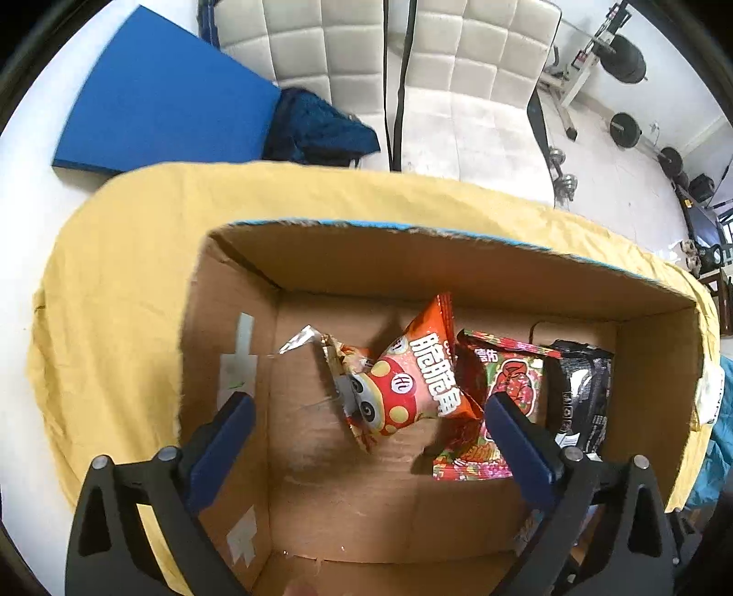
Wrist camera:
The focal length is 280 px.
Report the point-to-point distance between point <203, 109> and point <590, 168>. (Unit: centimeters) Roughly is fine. 182 cm
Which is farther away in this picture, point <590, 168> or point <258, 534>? point <590, 168>
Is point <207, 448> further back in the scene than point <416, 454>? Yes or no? no
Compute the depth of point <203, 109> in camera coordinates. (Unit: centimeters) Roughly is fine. 34 cm
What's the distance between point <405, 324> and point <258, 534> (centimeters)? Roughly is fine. 20 cm
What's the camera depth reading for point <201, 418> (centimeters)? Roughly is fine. 11 cm
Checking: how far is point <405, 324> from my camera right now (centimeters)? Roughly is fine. 20 cm
